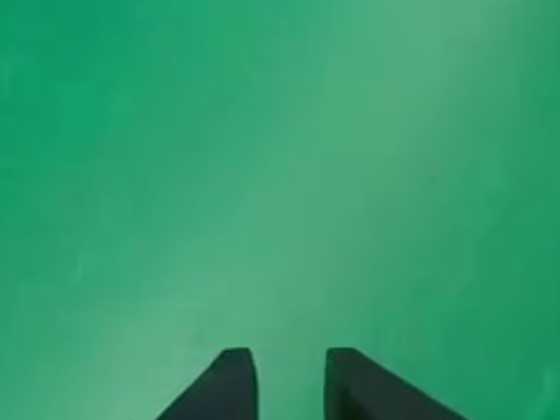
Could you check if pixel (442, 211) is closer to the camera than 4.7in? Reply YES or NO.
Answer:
NO.
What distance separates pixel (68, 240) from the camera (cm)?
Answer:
Around 27cm.
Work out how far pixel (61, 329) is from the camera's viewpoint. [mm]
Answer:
Around 252mm.
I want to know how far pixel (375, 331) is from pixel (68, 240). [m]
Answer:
Around 0.11m.
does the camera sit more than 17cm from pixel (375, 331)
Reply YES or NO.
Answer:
YES.
